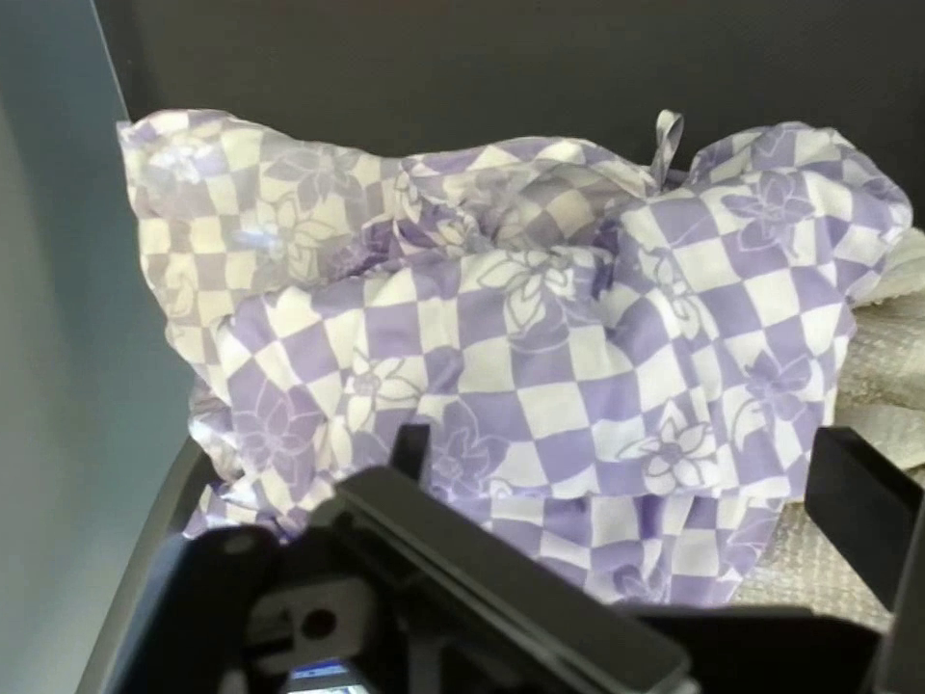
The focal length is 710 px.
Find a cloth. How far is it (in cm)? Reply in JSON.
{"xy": [536, 300], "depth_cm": 18.7}
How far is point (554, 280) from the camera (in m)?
0.19
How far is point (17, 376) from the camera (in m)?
0.35
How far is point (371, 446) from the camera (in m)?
0.19
